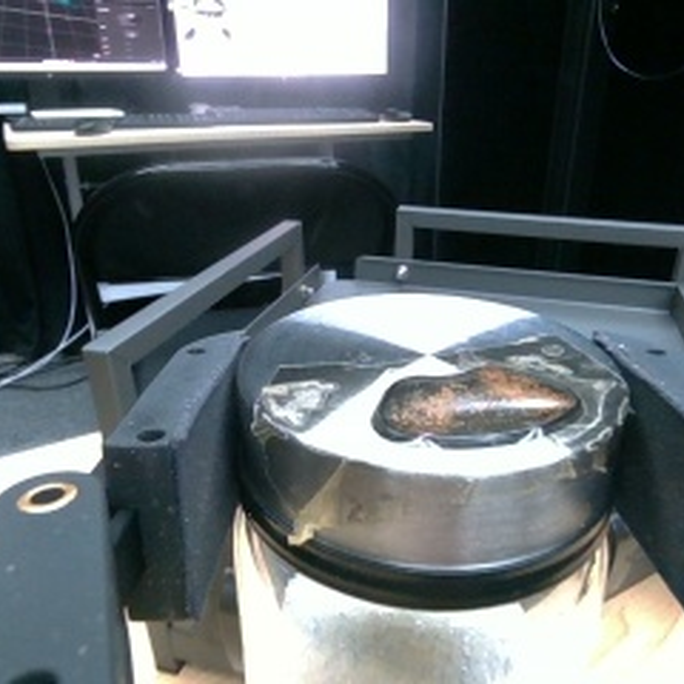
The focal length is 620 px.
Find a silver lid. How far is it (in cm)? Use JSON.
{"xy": [434, 408], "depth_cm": 8.4}
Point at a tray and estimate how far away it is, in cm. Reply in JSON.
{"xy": [565, 292], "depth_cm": 39.5}
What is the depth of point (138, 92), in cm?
187.7
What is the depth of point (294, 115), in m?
1.799
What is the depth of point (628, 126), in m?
1.341
